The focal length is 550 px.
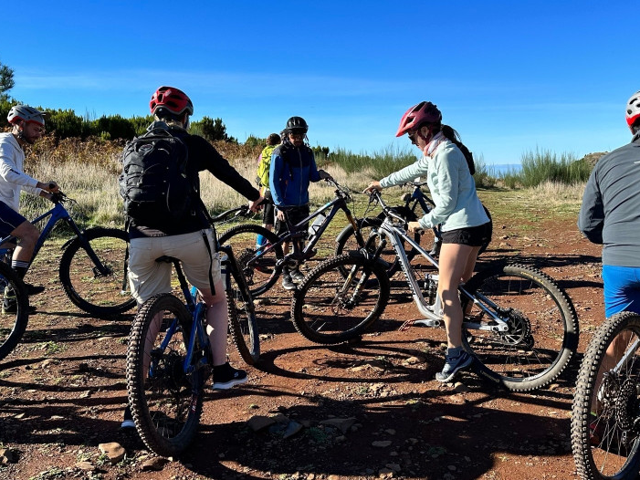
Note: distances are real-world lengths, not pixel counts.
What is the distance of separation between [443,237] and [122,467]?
2.39 m

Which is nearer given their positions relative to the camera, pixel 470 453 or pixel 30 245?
pixel 470 453

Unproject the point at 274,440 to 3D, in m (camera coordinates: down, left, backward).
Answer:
(1.13, 0.26, -3.13)

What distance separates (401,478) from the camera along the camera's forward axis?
9.00 ft

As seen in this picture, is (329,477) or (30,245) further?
(30,245)

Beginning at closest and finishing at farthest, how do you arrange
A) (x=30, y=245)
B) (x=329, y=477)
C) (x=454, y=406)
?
(x=329, y=477) < (x=454, y=406) < (x=30, y=245)

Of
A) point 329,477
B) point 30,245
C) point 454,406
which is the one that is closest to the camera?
point 329,477

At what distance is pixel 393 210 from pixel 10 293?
3.64 meters

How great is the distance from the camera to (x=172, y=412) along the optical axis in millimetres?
3398

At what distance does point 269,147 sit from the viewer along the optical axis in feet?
28.9

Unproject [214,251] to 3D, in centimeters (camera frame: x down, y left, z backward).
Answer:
(6, 60, -315)

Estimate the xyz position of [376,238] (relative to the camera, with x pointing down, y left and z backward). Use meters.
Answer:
(-0.02, -0.69, -6.73)

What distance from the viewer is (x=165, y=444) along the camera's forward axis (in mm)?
2824

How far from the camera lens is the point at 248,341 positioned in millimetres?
4673

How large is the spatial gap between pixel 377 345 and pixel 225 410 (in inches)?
61.3

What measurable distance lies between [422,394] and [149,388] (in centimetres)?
178

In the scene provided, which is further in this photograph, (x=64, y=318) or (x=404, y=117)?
(x=64, y=318)

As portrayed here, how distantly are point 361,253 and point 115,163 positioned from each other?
49.3 feet

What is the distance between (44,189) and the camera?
16.9ft

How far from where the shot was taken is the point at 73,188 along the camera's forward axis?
1444cm

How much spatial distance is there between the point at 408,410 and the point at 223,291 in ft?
4.51

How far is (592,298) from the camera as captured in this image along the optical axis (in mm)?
5748

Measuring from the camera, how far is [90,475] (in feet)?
9.23
